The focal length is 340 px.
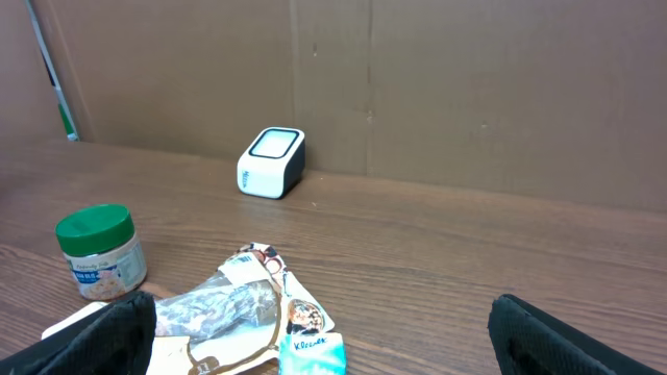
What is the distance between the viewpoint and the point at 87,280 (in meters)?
0.339

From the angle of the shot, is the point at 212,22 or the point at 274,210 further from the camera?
the point at 212,22

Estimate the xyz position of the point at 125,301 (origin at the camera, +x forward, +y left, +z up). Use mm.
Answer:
(81, 50, -28)

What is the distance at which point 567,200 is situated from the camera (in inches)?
21.90

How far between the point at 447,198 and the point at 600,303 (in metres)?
0.255

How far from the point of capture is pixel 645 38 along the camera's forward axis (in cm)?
44.3

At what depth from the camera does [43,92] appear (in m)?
0.935

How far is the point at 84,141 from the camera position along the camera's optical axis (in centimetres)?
92.1

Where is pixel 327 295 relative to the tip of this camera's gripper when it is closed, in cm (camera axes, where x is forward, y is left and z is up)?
(27.0, 0.3, -8.3)

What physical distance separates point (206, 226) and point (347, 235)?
20.7 cm

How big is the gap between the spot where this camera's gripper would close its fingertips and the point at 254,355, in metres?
0.229

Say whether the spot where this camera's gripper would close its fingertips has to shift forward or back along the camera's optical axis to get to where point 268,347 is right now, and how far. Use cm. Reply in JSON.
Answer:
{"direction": "forward", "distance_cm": 20.0}

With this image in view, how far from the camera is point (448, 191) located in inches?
23.27

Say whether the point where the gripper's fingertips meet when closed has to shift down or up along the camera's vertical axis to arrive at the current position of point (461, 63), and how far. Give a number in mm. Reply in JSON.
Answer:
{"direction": "up", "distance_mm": 227}

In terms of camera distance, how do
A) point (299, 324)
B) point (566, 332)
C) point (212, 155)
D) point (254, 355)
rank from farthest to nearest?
point (212, 155), point (299, 324), point (254, 355), point (566, 332)

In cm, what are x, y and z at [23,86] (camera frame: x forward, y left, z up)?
(89.7, 82.2, 26.6)

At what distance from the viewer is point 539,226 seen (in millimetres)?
485

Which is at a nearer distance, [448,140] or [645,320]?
[645,320]

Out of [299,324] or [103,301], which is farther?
[103,301]

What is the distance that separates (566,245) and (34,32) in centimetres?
128.3

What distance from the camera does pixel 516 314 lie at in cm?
8.5

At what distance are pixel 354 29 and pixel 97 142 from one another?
0.770 metres

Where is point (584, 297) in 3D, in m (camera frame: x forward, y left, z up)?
(0.357, -0.270, -0.119)

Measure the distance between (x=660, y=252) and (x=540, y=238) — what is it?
0.136 m

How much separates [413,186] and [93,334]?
0.578 metres

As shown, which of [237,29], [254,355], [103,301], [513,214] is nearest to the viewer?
[254,355]

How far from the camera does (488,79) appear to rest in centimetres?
52.2
